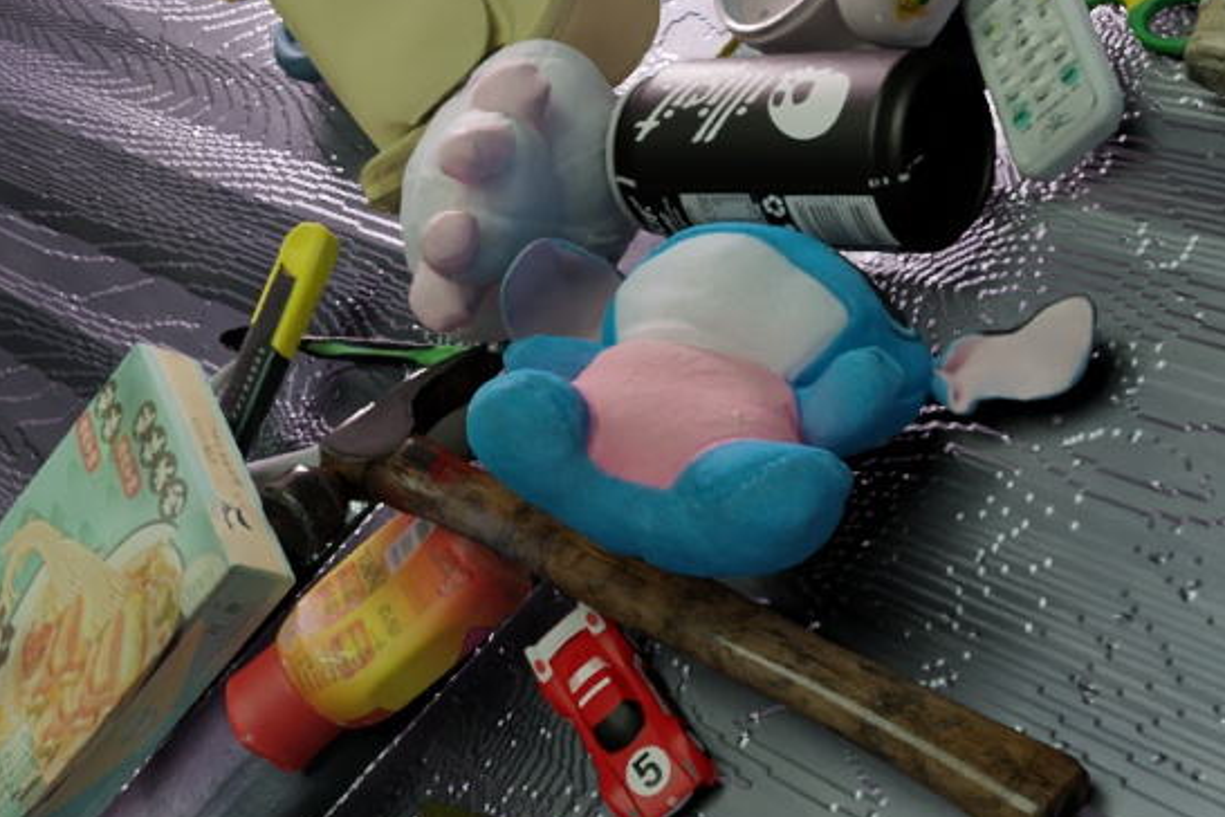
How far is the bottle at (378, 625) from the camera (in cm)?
84.3
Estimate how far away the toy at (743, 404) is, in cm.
73.5
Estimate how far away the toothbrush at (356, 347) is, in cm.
99.3
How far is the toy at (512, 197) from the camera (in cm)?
87.7
